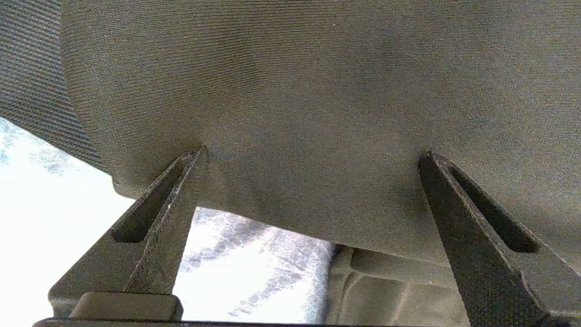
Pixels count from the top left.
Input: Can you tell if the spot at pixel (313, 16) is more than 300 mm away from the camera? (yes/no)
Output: no
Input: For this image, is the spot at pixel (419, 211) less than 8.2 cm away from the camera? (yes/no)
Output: no
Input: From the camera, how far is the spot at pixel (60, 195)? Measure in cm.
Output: The spot at pixel (60, 195) appears at a camera distance of 13.9 cm.
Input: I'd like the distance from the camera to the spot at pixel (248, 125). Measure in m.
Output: In this image, the depth of the spot at pixel (248, 125) is roughly 0.127 m.
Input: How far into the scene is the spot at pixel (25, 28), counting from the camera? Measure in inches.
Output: The z-distance from the camera to the spot at pixel (25, 28) is 4.5 in.
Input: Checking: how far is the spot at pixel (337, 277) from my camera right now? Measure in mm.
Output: Along the camera's viewing axis, the spot at pixel (337, 277) is 196 mm out.
